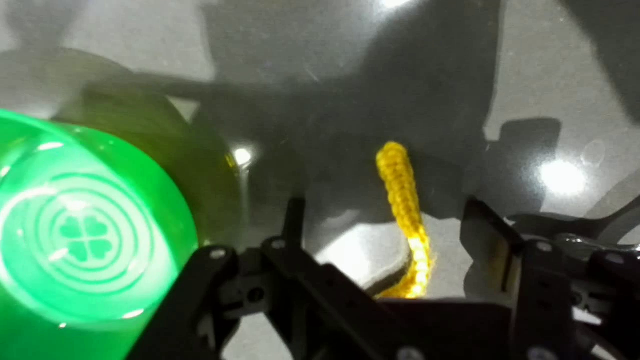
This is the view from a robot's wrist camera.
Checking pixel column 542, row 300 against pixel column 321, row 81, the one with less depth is pixel column 542, row 300.
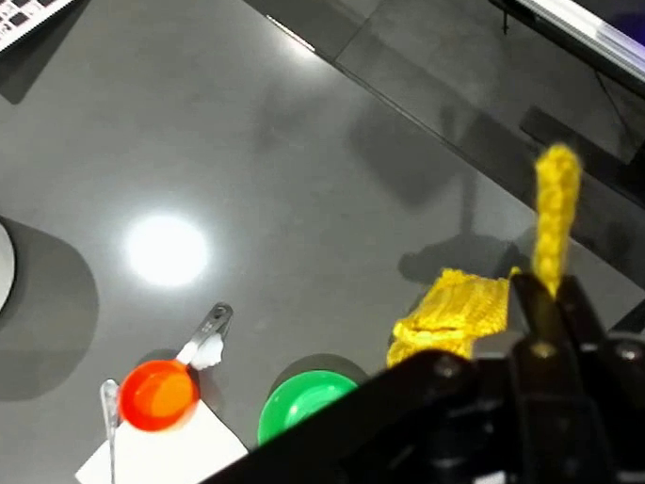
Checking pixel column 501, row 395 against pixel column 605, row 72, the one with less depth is pixel column 501, row 395.
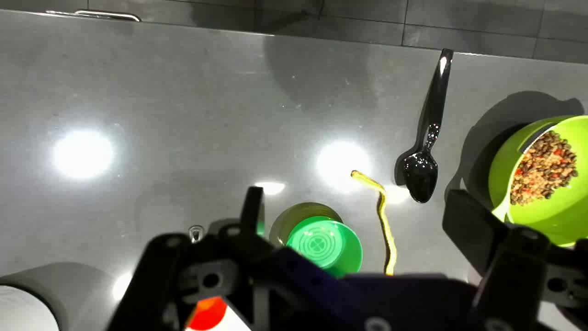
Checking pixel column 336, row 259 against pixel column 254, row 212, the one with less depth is pixel column 254, row 212.
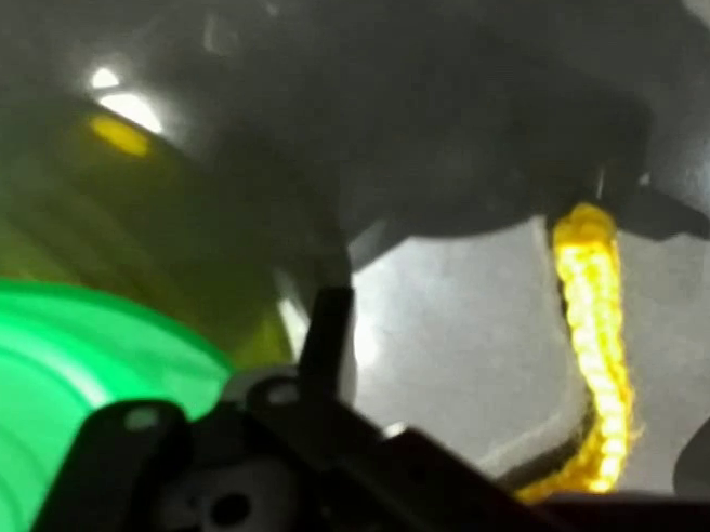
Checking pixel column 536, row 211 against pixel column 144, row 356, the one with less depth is pixel column 144, row 356.
